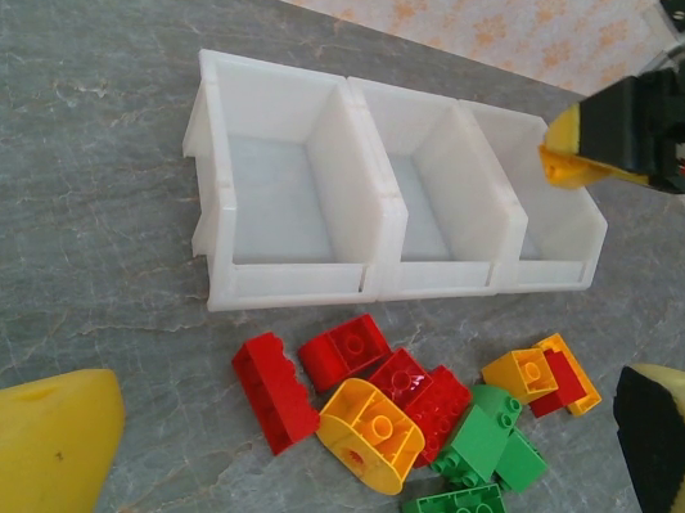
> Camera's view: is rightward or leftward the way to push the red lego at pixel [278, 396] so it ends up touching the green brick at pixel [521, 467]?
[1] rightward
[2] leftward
1
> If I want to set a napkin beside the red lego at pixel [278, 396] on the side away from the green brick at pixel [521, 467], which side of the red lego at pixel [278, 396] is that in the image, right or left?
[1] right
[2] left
2
